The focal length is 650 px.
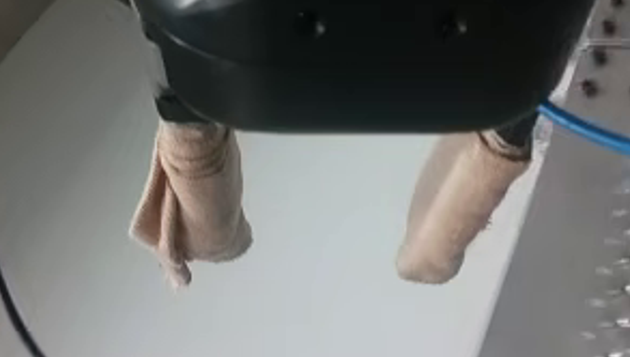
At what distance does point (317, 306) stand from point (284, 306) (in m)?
0.07

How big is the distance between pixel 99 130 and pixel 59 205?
256mm

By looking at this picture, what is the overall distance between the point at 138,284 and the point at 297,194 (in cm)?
38.9

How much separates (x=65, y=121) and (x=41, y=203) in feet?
0.99

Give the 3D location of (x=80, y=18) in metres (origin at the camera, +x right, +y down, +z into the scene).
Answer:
(-0.802, -0.548, 2.233)

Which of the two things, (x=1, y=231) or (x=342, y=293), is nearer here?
(x=342, y=293)

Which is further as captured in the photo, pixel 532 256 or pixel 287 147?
pixel 287 147

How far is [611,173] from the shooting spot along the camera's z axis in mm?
391

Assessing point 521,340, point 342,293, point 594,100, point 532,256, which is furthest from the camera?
point 342,293

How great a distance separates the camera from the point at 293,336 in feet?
3.88

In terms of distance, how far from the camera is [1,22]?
2.16 metres

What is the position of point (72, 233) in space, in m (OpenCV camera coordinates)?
(-0.580, 0.131, 1.541)

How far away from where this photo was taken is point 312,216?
1354 mm

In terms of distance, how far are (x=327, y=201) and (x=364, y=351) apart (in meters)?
0.36

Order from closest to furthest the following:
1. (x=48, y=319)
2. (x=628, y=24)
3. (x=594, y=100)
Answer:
(x=594, y=100) < (x=628, y=24) < (x=48, y=319)

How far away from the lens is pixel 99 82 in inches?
75.72

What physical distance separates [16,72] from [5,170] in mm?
492

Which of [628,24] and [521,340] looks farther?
[628,24]

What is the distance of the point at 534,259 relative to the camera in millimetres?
371

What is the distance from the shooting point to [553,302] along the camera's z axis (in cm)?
35.0

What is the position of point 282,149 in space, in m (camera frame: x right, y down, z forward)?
(-0.075, -0.068, 1.518)

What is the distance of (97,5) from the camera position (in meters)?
2.25

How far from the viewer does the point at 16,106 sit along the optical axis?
78.88 inches
